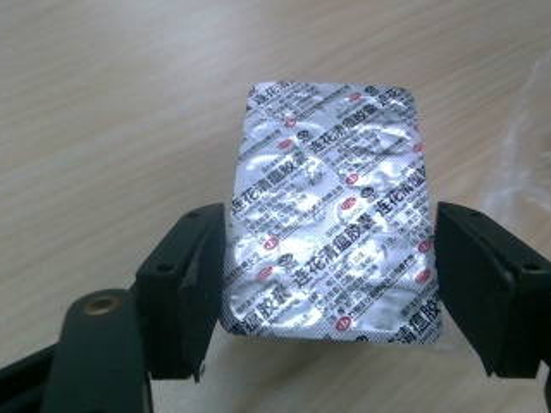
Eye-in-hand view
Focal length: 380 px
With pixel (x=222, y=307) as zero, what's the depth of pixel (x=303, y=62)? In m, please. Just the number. 0.121
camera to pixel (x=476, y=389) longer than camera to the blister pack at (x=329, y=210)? yes
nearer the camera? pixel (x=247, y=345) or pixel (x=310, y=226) pixel (x=310, y=226)
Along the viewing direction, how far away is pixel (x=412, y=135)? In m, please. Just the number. 0.109
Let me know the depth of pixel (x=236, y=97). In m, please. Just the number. 0.195
